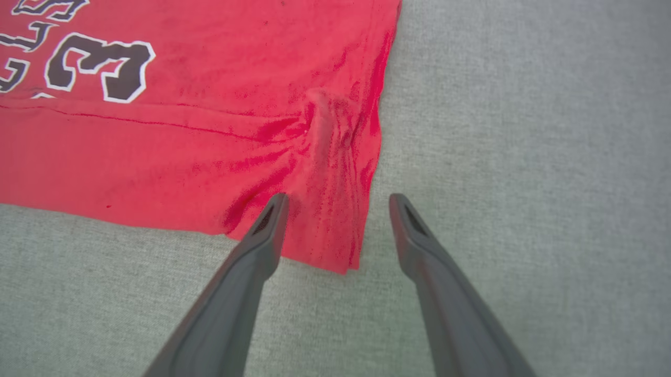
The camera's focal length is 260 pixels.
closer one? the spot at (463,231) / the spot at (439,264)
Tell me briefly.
Closer: the spot at (439,264)
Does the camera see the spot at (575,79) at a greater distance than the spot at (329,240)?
Yes
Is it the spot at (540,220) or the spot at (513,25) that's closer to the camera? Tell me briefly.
It looks like the spot at (540,220) is nearer.
